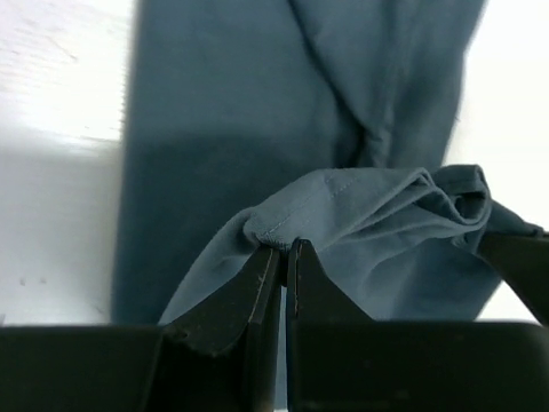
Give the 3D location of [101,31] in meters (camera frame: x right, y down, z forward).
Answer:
(-0.074, -0.074, 0.191)

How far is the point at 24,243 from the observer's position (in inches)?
7.61

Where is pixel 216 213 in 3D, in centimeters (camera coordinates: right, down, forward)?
(-2.9, 0.3, 22.7)

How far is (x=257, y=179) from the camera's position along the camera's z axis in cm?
23.5

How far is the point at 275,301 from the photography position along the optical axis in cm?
9.3

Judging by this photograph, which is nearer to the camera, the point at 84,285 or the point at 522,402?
the point at 522,402

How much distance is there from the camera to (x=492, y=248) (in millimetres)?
223

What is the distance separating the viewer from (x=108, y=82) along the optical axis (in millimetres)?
197

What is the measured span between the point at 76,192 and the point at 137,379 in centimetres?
18.4

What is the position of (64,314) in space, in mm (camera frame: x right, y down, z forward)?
(-95, 49, 207)

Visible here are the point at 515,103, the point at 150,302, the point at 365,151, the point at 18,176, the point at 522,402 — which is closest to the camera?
the point at 522,402

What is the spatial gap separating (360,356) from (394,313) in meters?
0.23

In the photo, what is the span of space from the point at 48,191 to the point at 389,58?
187mm

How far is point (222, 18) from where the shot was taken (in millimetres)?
212

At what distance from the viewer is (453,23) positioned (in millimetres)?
263

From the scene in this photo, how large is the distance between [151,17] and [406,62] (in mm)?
144

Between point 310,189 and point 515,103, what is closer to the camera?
point 310,189

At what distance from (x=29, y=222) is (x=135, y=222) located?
1.68 inches

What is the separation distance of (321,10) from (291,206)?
12.8 cm

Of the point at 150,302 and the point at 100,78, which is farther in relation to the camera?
the point at 150,302

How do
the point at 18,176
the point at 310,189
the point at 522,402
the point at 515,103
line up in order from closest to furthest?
the point at 522,402, the point at 310,189, the point at 18,176, the point at 515,103

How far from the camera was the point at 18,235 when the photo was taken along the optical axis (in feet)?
0.63

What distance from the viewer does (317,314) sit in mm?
84
